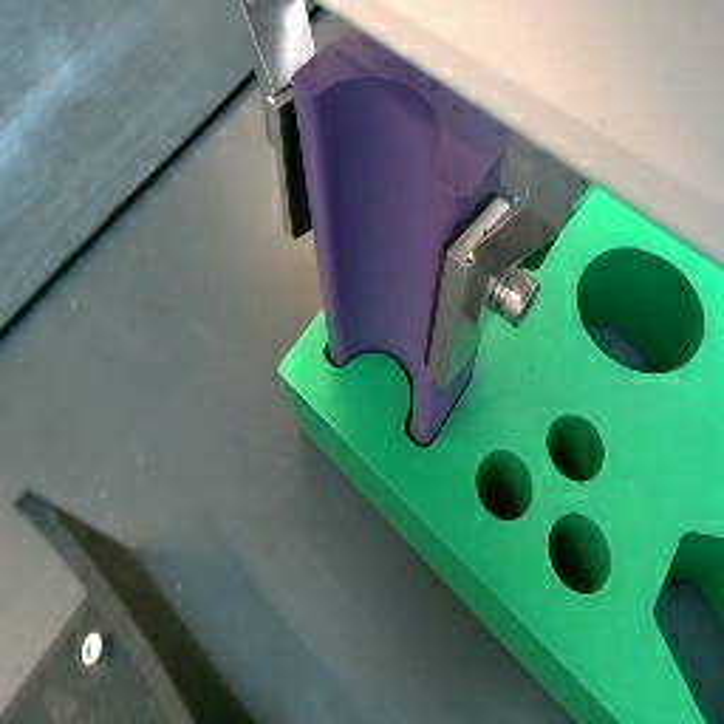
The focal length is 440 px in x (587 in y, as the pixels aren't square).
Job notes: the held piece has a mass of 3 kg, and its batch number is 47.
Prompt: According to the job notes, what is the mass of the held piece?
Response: 3 kg

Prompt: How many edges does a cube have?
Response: A cube has twelve edges.

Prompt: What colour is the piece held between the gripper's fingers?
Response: The held piece is purple.

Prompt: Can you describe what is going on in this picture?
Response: A gripper is holding a tall piece with a curved channel, with its lower end at a matching slot in a board. The board has several other openings, including round ones, and it rests on a plain flat surface. A dark angled part with a bright fastener is visible in the lower left corner.

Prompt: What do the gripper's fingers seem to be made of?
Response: They seem to be made mostly of metal.

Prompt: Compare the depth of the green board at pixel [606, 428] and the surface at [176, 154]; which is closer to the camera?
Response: the green board at pixel [606, 428]

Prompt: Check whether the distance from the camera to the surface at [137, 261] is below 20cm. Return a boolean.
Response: false

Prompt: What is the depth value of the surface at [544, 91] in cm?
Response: 7cm

